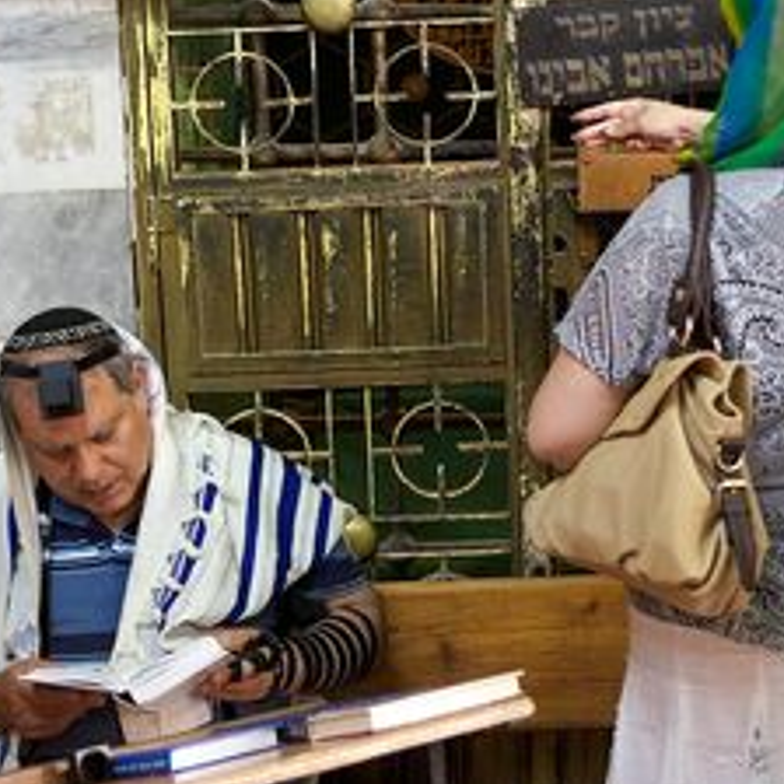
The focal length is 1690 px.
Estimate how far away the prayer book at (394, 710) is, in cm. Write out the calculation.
Opposite edges: (291, 731), (522, 687)
Physical size ≈ 30.8 cm
Apparent size = √((522 − 291)² + (731 − 687)²) = 235 px
Depth = focal length × physical size ÷ apparent size = 1690 × 30.8 ÷ 235 = 221.5 cm
